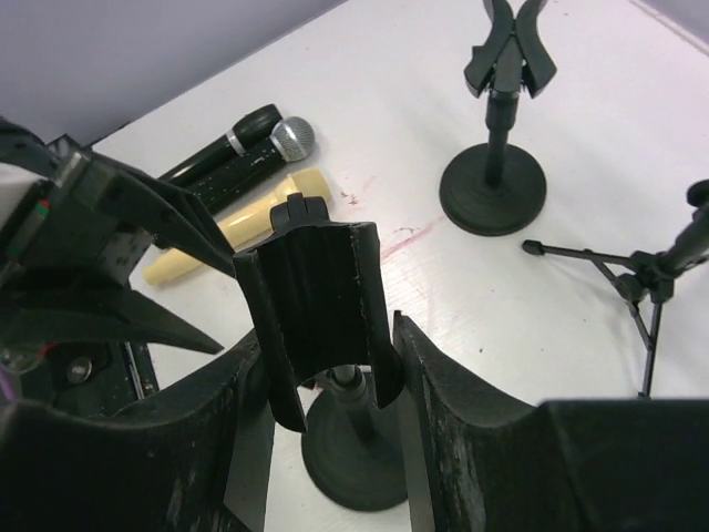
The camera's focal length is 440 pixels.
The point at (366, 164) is 0.0 cm above the table.
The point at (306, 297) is 32.0 cm above the table.
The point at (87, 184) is 29.0 cm above the table.
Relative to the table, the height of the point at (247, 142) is 3.1 cm.
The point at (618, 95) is 0.0 cm above the table.
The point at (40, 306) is 26.5 cm above the table.
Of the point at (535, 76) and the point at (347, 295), the point at (535, 76) is lower.
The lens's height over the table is 42.3 cm.
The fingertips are 28.3 cm off the table.
